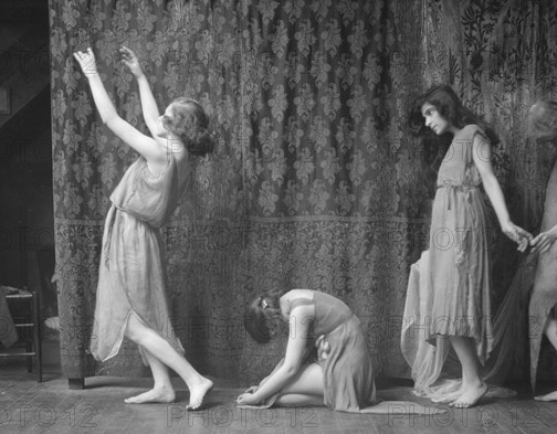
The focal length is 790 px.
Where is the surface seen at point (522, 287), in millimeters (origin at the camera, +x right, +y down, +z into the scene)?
(1470, 427, 4787)

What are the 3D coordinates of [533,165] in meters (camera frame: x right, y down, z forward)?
(1.54, -0.31, 4.81)

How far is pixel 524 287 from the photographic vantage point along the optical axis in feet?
15.7

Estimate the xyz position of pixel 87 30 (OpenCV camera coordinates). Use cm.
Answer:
(-114, -111, 472)

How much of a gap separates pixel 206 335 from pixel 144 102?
1454 mm

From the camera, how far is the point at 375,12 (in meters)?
4.79

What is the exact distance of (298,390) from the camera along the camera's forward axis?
14.6 ft

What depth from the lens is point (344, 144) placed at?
481cm

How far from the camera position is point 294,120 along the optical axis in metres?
4.81

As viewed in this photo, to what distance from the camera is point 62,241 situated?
4.76 metres

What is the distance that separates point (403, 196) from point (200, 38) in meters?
1.55

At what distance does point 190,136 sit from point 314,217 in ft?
2.92

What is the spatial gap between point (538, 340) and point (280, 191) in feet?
5.71

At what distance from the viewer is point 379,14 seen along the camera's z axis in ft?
15.7

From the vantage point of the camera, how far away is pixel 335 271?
4802 millimetres

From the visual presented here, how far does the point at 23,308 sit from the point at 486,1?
3.62 meters

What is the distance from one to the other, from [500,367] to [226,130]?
2.18 meters

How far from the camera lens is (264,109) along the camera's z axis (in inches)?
188
